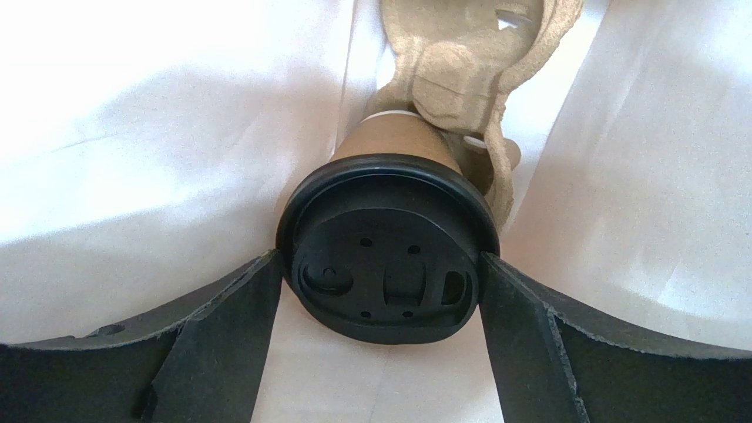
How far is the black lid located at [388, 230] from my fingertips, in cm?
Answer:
approximately 2.6 cm
